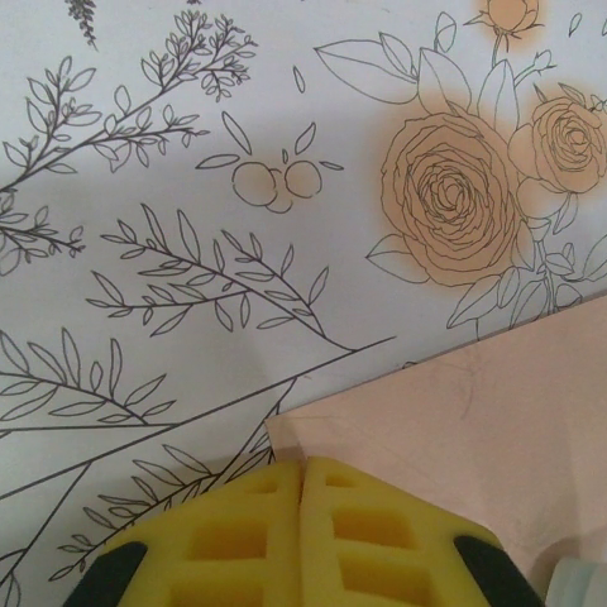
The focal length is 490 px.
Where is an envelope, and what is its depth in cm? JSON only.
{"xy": [508, 430], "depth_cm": 11.2}
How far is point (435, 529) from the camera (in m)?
0.07
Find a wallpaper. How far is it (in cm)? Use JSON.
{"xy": [175, 221], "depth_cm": 9.3}
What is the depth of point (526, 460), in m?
0.11
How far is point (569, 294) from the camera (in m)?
0.12
